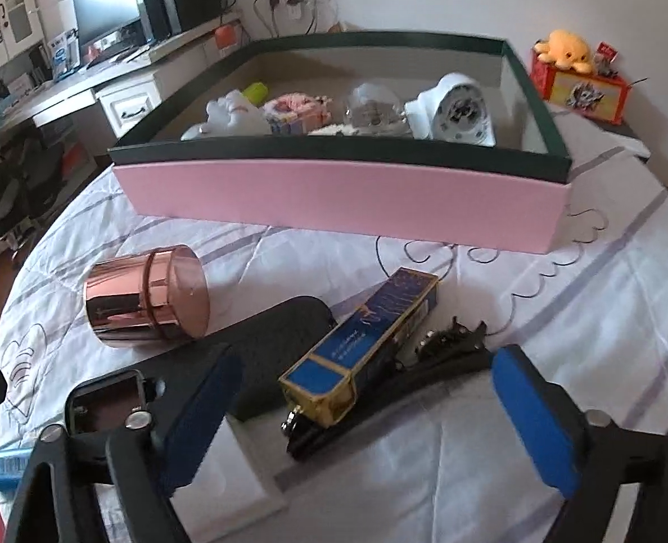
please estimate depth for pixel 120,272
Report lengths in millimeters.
Roughly 137 millimeters from the viewpoint.

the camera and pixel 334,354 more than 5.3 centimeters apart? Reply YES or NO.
YES

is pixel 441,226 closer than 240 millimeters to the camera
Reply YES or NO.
YES

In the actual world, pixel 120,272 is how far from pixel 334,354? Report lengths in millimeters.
Somewhere around 104 millimeters.

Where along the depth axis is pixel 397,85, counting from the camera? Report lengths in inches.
Roughly 12.0 inches.

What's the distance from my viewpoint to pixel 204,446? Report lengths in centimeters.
Somewhere near 7.9 centimeters.

